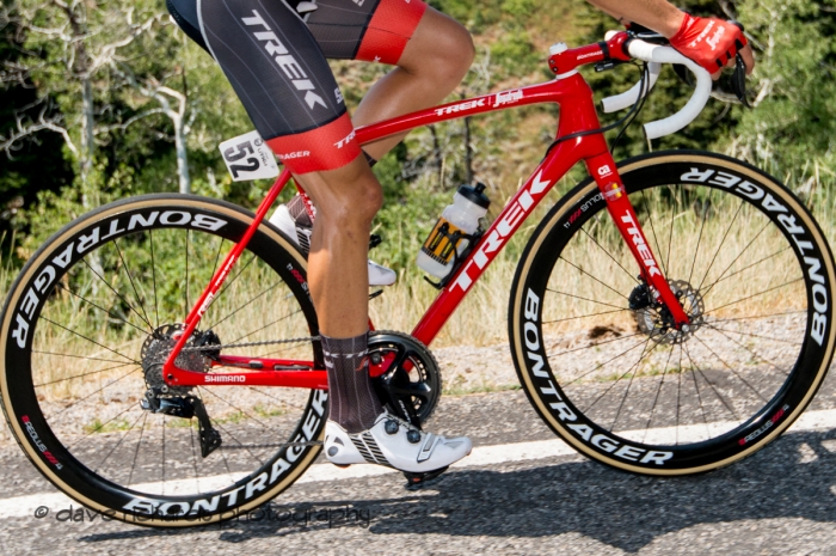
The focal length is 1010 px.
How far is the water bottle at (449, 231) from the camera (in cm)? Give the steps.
Endpoints: (484, 185), (426, 273)
Real span ≈ 33.6 cm
Apparent span = √((484 − 426)² + (273 − 185)²) = 105 px
Distance from the camera = focal length × real span ÷ apparent span = 1010 × 33.6 ÷ 105 = 323.2 cm
